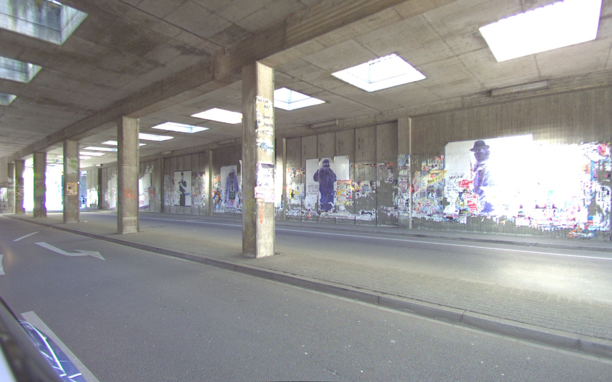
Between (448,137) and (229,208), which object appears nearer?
(448,137)

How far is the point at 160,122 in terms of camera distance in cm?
1479

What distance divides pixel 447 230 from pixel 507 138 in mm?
3757

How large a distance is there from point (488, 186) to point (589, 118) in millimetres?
3276

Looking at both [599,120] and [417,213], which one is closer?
[599,120]

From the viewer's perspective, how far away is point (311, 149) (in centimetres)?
1646

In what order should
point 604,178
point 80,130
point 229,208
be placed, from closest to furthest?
point 604,178 → point 80,130 → point 229,208

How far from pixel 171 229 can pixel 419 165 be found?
35.8 feet

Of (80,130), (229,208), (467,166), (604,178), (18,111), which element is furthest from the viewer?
(229,208)

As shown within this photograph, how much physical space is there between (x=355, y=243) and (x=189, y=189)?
17.9 metres

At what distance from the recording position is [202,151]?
2255cm

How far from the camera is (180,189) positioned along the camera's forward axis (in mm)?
24986

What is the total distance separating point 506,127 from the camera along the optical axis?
10.8 m

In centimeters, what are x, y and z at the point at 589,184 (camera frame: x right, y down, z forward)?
(862, -16, 951)

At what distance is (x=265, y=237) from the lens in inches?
266

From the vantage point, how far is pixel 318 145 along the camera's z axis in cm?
1615

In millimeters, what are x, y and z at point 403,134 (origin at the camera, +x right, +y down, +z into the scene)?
(4196, -2205, 13011)

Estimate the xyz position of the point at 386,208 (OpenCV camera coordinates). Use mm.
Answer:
(3674, 767, 13725)

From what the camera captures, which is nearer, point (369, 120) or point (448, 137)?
point (448, 137)

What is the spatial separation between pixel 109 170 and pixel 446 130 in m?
35.0

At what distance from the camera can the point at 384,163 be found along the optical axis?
1383cm

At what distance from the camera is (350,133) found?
14938mm

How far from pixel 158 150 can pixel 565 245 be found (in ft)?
79.2
